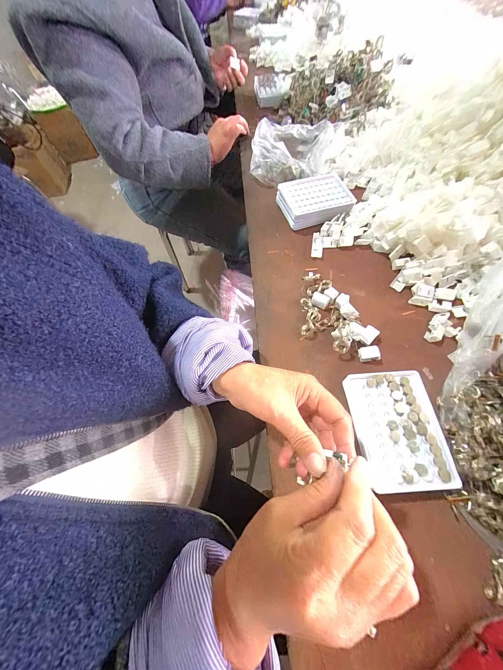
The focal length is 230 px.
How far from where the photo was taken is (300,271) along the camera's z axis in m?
0.420

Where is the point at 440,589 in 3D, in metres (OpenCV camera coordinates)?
(0.196, 0.264, 0.236)

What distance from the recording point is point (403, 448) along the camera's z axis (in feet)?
0.871

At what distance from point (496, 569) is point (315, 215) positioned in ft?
1.733

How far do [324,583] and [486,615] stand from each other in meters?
0.252

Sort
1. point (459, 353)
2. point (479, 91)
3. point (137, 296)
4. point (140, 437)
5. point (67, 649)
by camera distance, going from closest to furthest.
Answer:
point (67, 649) → point (140, 437) → point (137, 296) → point (459, 353) → point (479, 91)

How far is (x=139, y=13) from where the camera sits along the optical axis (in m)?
0.455

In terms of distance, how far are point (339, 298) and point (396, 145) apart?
1.365 ft

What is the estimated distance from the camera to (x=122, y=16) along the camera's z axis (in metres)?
0.448

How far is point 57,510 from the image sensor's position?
0.557 feet

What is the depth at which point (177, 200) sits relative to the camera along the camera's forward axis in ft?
2.303

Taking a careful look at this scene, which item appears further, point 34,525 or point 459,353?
point 459,353

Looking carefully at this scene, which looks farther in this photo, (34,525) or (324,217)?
(324,217)

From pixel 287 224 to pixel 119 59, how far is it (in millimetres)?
499

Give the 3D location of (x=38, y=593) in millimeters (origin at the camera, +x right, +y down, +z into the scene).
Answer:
(-134, 162, 142)

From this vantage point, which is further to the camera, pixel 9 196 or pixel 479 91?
pixel 479 91

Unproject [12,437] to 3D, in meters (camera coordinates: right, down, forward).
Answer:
(-0.160, 0.069, 0.152)

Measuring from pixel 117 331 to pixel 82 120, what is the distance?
1.958 ft

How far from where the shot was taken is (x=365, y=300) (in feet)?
1.287

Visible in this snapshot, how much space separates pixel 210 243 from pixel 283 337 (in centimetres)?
60.2

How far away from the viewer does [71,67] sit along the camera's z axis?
0.450 m

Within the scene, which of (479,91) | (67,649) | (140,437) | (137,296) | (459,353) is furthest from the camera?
(479,91)

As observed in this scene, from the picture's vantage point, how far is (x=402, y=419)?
0.278m
